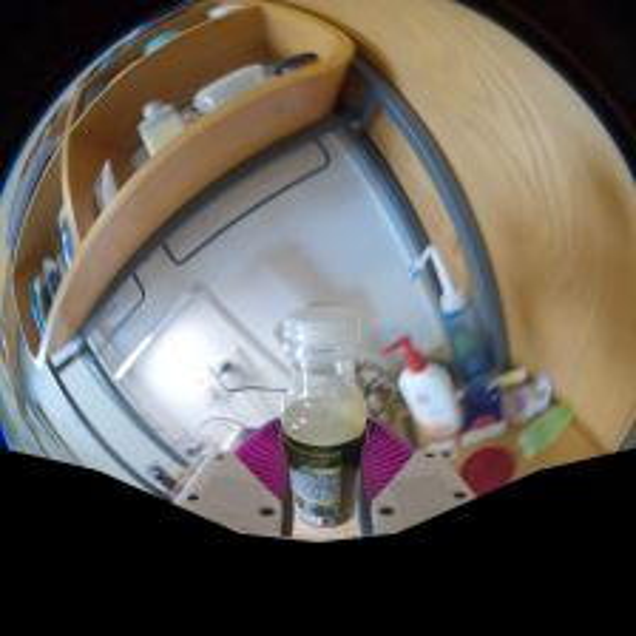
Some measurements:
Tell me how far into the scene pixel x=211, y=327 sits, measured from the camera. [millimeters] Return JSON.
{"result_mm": 504}
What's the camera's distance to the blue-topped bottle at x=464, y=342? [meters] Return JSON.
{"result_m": 0.347}
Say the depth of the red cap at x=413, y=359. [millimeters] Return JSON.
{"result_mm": 293}
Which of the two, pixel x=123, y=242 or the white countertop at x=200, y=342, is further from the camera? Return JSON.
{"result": "white countertop at x=200, y=342"}
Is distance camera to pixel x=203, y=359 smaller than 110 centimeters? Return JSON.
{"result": true}
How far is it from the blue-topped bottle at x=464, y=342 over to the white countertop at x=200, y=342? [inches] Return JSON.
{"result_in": 20.7}
